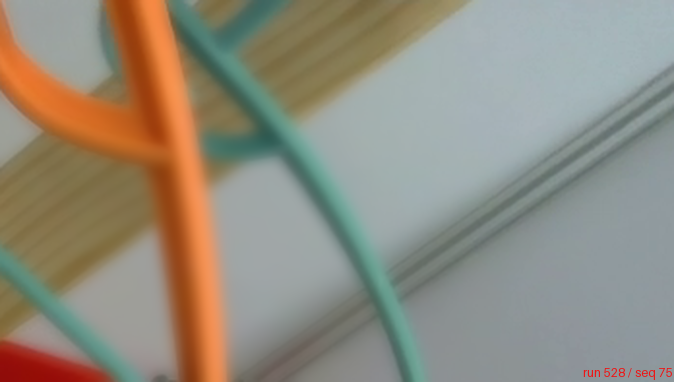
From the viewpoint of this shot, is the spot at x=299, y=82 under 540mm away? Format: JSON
{"answer": true}
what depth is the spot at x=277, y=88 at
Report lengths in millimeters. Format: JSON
{"answer_mm": 251}
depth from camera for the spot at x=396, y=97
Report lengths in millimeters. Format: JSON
{"answer_mm": 721}
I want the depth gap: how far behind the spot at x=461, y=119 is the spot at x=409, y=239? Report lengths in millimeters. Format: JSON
{"answer_mm": 134}
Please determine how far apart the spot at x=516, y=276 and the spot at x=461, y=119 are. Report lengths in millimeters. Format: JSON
{"answer_mm": 214}
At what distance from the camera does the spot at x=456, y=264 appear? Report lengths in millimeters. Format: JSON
{"answer_mm": 952}
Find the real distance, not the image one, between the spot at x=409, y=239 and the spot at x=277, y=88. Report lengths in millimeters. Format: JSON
{"answer_mm": 689}
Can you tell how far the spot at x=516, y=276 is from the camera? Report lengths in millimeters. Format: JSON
{"answer_mm": 920}
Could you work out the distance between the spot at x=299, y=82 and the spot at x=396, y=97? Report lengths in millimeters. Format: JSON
{"answer_mm": 475}
